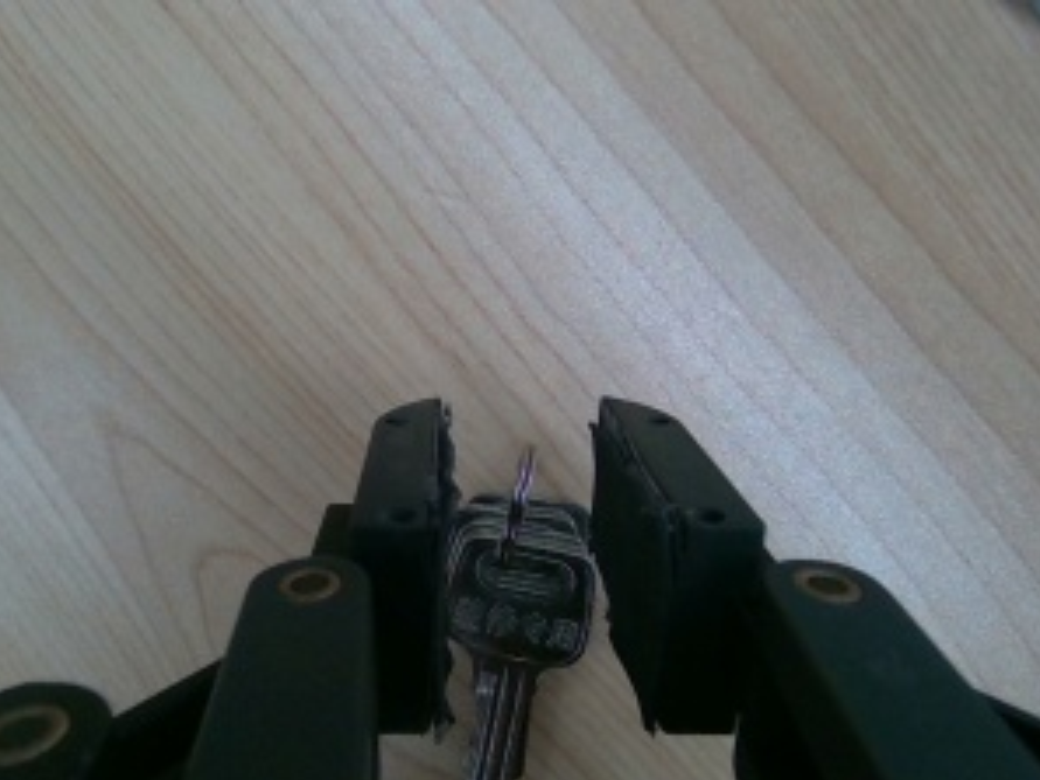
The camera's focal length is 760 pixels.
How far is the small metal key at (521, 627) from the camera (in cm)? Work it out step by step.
Real size ≈ 5.4 cm
Edge pixels: (521, 456), (521, 771)
Size in pixels = 771 − 456 = 315 px
Depth = focal length × real size / size in pixels = 760 × 5.4 / 315 = 13.0 cm
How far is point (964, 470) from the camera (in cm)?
13.1
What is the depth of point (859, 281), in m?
0.132
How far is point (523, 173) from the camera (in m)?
0.135
